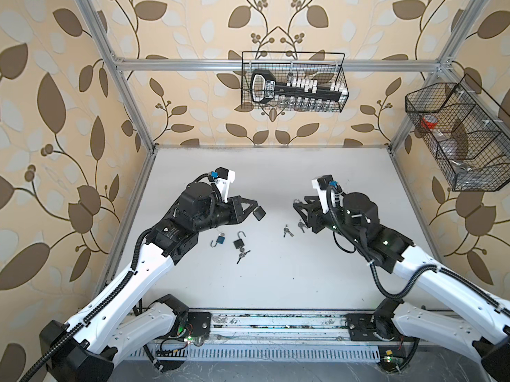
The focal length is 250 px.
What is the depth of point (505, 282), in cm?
71.1
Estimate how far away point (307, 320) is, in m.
0.77
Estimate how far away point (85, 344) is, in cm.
38.7
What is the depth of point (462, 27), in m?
0.82
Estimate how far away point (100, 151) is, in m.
0.90
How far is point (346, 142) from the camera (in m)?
1.25
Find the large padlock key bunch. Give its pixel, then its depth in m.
(242, 253), 0.892 m
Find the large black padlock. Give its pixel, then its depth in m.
(238, 244), 0.916 m
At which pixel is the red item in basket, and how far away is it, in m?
(429, 121), 0.899 m
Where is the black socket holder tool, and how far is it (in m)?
(264, 87), 0.857 m
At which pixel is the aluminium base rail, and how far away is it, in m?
(213, 336), 0.736 m
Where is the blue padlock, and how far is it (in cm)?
(220, 239), 92.9 cm
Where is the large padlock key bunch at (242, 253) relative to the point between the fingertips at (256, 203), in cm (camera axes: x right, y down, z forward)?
-4.8, 19.8, 18.6
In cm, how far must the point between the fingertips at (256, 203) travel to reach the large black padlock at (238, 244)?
27.8
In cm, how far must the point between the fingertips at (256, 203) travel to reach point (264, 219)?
4.9
